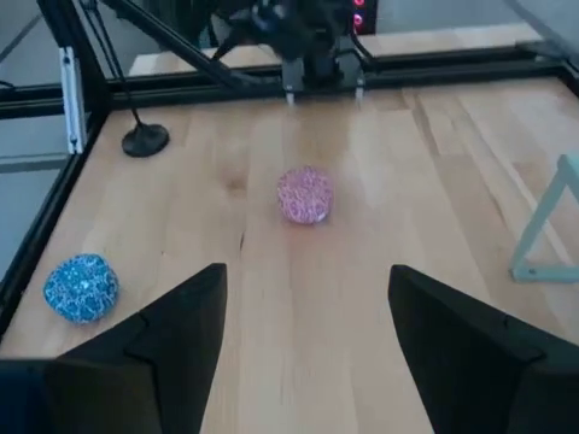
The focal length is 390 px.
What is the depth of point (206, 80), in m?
0.635
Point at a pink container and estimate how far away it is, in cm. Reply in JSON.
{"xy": [305, 192], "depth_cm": 42.2}
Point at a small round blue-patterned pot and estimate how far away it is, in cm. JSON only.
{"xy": [82, 283], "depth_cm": 36.3}
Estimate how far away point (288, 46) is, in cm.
42.2
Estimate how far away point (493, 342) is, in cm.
6.4
